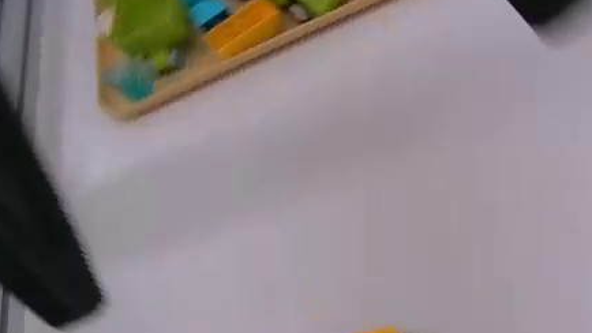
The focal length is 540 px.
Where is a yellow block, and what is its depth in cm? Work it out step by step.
Position in the image: (257, 21)
Edge pixels: (217, 51), (275, 7)
Apparent size = √((275 - 217)² + (51 - 7)²) = 73 px
Real size ≈ 6.5 cm
Depth = focal length · real size / apparent size = 540 · 6.5 / 73 = 48.1 cm
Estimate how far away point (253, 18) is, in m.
0.470
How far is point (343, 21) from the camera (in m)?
0.461
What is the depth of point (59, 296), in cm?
8.4
